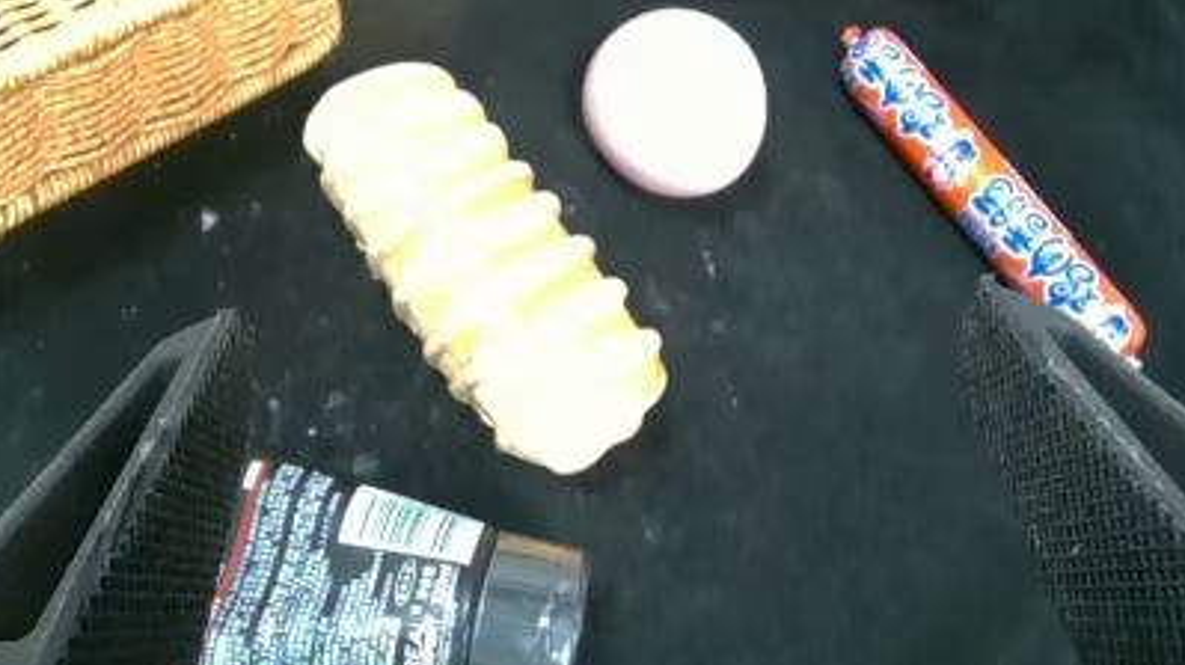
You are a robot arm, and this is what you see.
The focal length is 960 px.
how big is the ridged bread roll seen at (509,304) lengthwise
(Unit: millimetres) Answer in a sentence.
I'd put the ridged bread roll seen at (509,304) at 143 mm.
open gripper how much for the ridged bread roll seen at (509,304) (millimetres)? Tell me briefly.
About 61 mm across.
